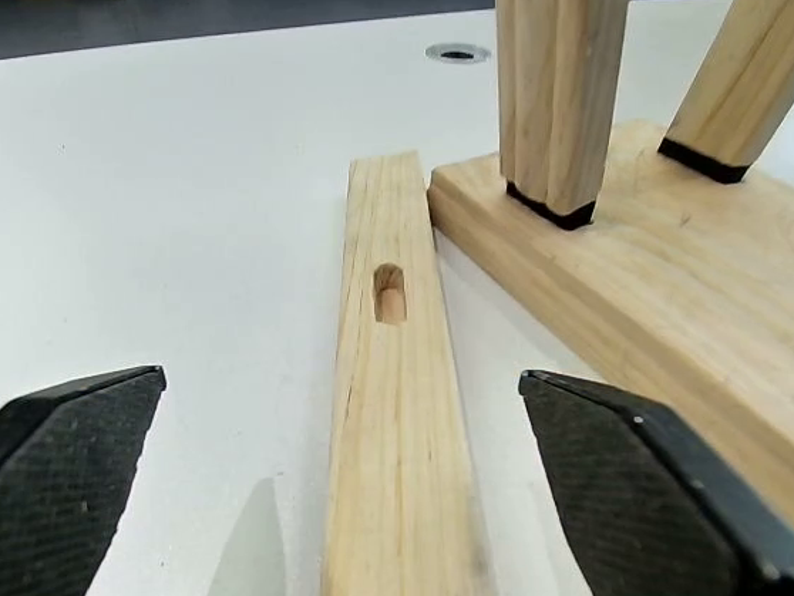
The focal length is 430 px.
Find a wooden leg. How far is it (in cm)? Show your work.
Position in the image: (752, 77)
Opposite edges: (704, 60), (791, 104)
Size in the image = sqrt((791 - 704)**2 + (104 - 60)**2) = 97 px
True size ~ 3.8 cm
Depth = focal length * true size / size in the image = 430 * 3.8 / 97 = 16.8 cm
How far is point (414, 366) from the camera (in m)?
0.13
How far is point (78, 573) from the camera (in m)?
0.07
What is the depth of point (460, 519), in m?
0.10
